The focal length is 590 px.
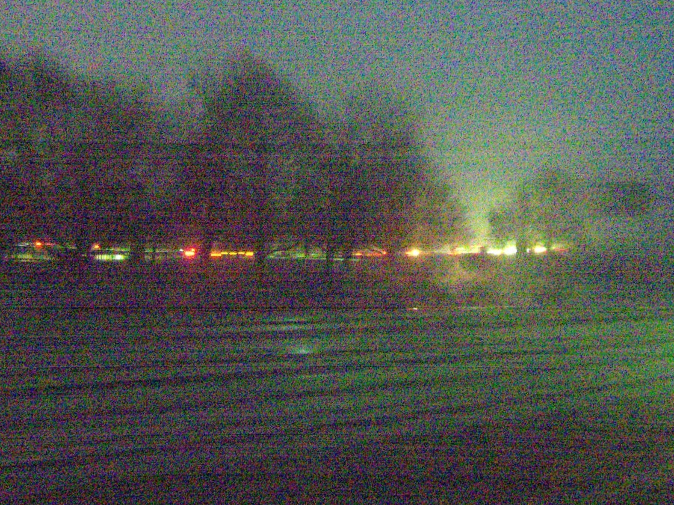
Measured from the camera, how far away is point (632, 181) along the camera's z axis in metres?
46.4

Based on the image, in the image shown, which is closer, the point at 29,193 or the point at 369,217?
the point at 29,193

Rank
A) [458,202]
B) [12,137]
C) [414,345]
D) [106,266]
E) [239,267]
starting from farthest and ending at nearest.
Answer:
[239,267] > [106,266] > [458,202] > [12,137] > [414,345]

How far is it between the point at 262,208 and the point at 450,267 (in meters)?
45.0

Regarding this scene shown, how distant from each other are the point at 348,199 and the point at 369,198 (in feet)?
11.5

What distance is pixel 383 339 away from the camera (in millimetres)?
3485

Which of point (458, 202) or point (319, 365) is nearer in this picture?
point (319, 365)

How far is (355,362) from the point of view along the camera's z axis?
3.43 meters

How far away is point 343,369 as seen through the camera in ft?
10.9

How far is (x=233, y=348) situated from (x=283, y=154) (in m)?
34.7

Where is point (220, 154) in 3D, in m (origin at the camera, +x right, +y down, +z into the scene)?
(-6.97, -5.63, 34.85)

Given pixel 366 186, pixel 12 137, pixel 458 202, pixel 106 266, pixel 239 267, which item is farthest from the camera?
pixel 239 267

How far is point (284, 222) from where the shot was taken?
3291 cm

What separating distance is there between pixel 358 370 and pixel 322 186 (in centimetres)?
3108

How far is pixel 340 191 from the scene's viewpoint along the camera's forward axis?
30672 mm

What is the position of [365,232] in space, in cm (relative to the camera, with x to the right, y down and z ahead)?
(142, -97, 3109)

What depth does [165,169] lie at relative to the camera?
80.7 ft

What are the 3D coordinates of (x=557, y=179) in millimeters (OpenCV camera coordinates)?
(16523, -5288, 46989)

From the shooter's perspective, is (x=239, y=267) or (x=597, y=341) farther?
(x=239, y=267)

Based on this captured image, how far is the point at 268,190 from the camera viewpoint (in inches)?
1533

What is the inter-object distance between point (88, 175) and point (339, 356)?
2609cm

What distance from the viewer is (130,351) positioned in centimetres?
263

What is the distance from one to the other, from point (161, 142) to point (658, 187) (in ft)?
123
